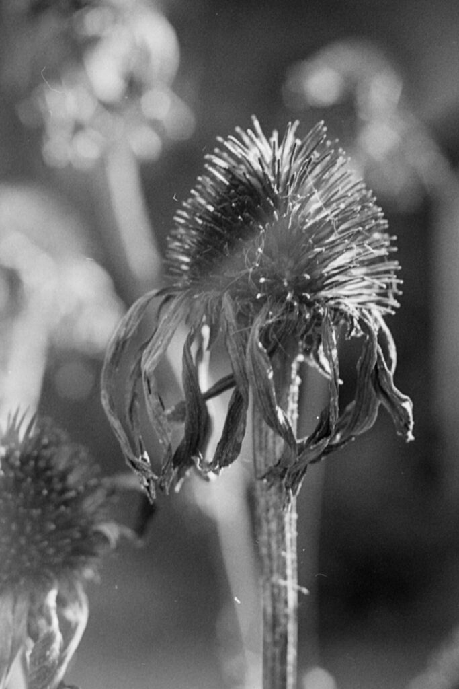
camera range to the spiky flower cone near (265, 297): 0.182 meters
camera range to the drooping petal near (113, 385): 0.192 meters
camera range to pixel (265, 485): 0.182 meters
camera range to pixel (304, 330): 0.181 meters
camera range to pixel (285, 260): 0.185 meters
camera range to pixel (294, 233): 0.185 meters
